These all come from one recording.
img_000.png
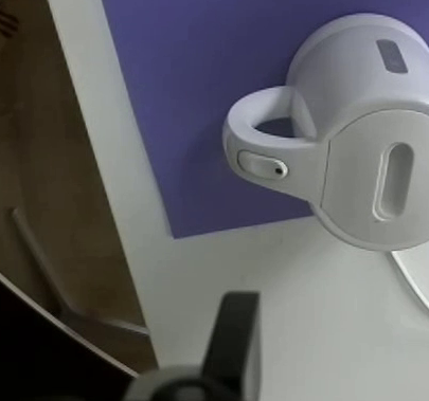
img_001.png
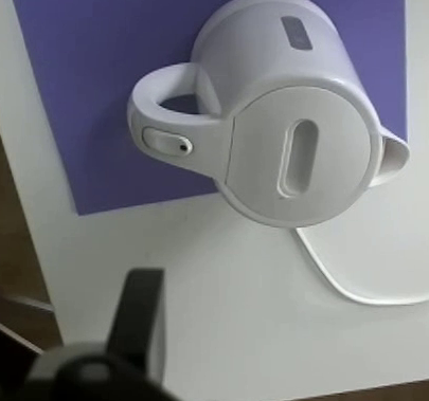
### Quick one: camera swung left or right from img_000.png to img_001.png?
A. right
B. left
A

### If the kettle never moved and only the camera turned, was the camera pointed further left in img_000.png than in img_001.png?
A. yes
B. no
A

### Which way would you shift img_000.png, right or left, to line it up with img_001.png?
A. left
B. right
A

